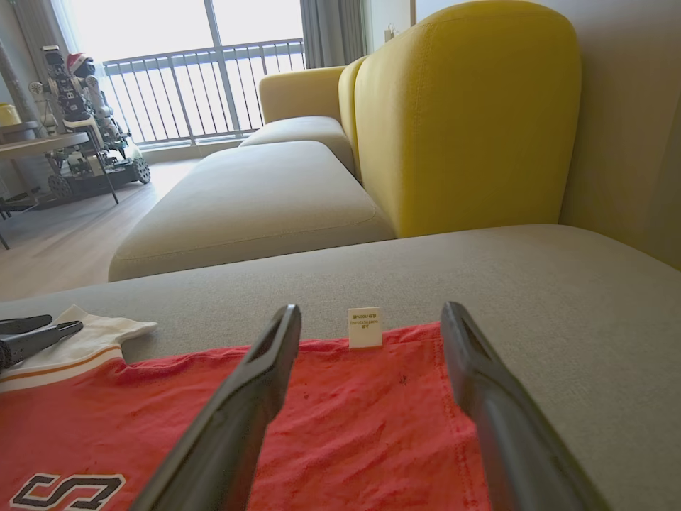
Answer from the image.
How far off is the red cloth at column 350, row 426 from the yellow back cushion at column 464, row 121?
~52.8 centimetres
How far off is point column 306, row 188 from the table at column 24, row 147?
~190.4 centimetres
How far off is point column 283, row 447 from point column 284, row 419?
~2.0 centimetres
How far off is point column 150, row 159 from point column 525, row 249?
~403.6 centimetres
